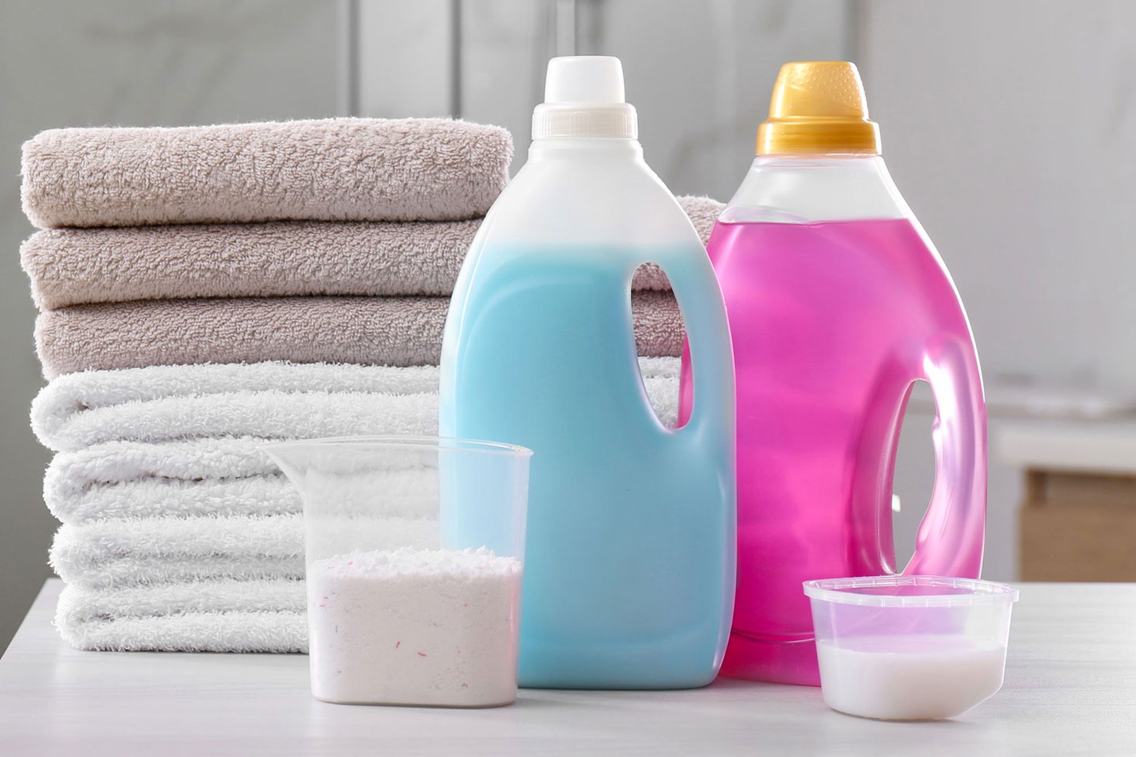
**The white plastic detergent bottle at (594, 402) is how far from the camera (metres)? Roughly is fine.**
Roughly 0.75 m

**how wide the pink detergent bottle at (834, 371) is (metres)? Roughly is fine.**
Roughly 0.13 m

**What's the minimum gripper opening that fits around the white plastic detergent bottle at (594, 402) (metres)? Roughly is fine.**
Roughly 0.13 m

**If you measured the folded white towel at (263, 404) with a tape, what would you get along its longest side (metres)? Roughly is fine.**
Roughly 0.32 m

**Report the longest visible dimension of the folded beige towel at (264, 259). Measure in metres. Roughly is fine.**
Roughly 0.34 m

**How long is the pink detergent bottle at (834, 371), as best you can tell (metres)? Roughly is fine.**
Roughly 0.28 m

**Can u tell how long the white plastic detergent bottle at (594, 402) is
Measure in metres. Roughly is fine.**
Roughly 0.27 m

